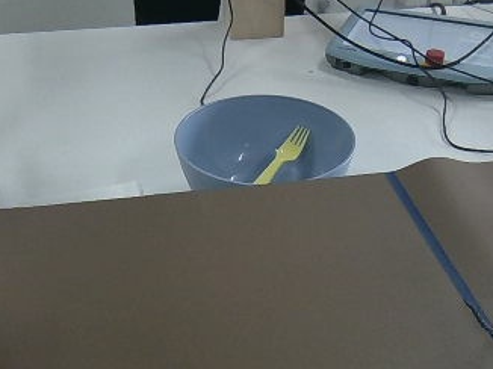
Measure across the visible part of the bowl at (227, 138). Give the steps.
Actual size ≈ 19.5 cm
Edge pixels: (176, 147), (352, 131)
Apparent size = √((352 - 176)² + (147 - 131)²) = 177 px
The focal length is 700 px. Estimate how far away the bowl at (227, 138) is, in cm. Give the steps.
Distance = focal length · actual size / apparent size = 700 · 19.5 / 177 = 77.1 cm
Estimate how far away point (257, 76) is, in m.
1.08
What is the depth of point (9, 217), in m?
0.63
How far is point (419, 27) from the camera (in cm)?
116.3
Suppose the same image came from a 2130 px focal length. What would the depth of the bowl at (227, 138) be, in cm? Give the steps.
Distance = focal length · actual size / apparent size = 2130 · 19.5 / 177 = 234.7 cm
